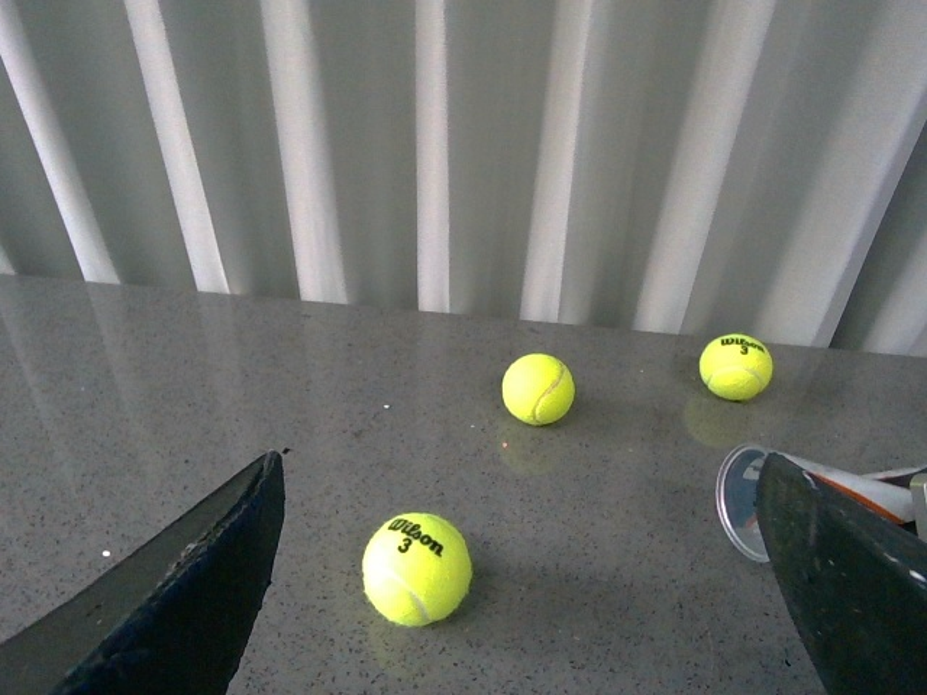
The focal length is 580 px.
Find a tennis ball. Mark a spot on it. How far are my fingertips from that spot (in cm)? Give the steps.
Where the fingertips would meet: pixel (513, 478), depth ≈ 10.2 cm
Tennis ball: pixel (416, 558), depth ≈ 34.1 cm
Forward = object depth − fingertip depth = 34.1 − 10.2 = 23.9 cm
Right of the fingertips ≈ -3.6 cm
Down from the fingertips ≈ 9.8 cm
Total distance = √(forward² + right² + down²) = √(23.9² + (-3.6)² + 9.8²) = 26.1 cm
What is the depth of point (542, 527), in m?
0.442
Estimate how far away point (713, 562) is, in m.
0.419
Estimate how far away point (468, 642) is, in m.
0.358
